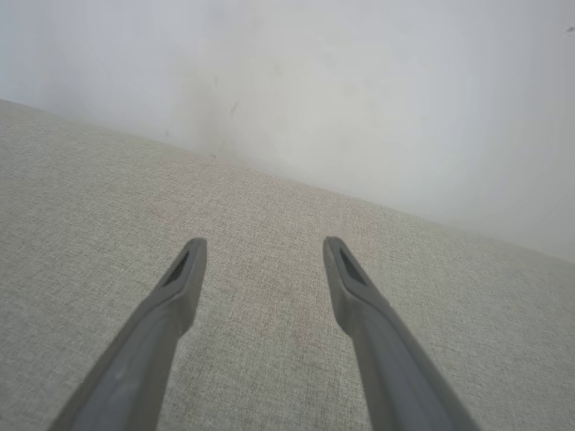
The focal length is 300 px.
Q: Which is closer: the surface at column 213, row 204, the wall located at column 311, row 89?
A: the surface at column 213, row 204
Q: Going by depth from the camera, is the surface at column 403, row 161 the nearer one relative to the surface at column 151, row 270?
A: no
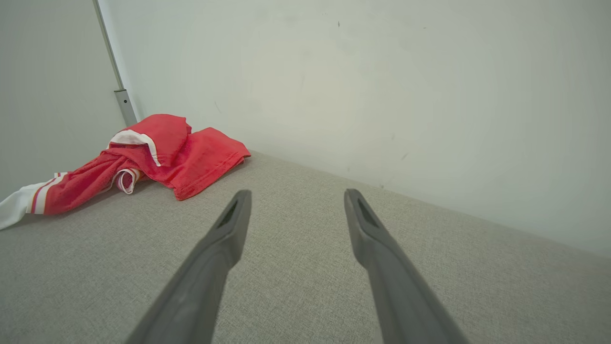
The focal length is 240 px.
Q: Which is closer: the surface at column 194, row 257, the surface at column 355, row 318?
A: the surface at column 194, row 257
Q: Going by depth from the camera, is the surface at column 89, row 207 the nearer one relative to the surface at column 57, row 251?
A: no
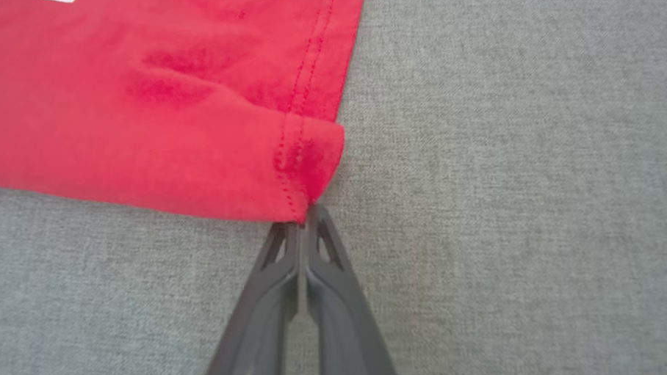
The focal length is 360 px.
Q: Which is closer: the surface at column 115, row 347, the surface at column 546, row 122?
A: the surface at column 115, row 347
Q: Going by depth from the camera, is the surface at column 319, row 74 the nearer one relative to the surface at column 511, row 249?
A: no
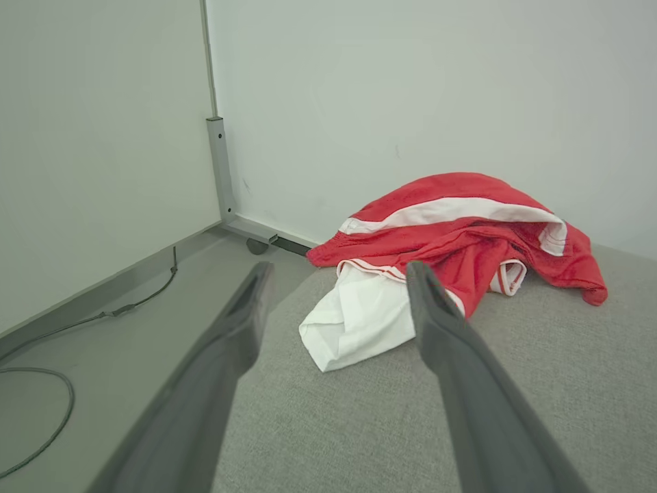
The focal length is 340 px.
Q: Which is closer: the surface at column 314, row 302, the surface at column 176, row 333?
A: the surface at column 314, row 302
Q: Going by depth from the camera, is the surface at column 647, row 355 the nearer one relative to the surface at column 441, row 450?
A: no
